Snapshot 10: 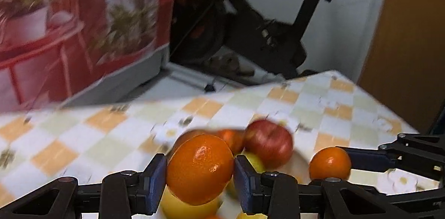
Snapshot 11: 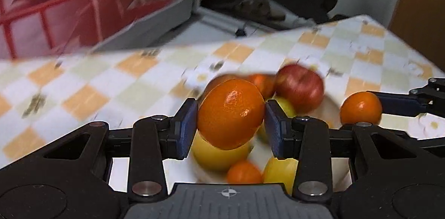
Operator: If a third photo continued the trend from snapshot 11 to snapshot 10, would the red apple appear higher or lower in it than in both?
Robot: Lower.
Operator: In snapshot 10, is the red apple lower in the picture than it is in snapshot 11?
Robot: Yes.
